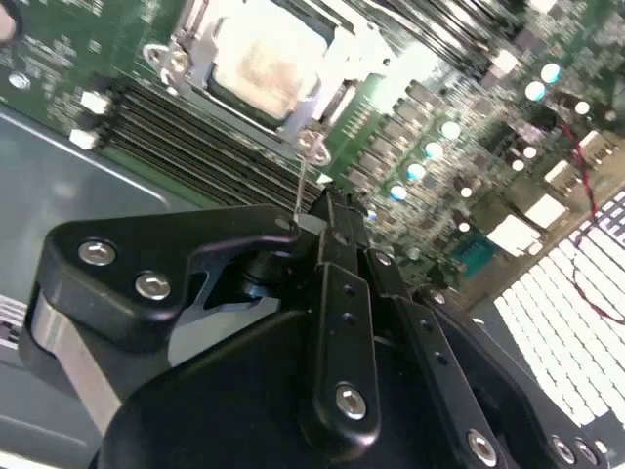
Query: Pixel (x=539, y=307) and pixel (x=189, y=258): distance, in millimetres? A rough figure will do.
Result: 173 mm
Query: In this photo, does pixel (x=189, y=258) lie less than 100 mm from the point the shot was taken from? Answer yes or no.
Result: Yes
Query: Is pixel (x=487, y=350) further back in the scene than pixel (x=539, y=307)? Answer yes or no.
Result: No
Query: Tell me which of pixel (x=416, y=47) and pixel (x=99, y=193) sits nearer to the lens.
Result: Pixel (x=416, y=47)
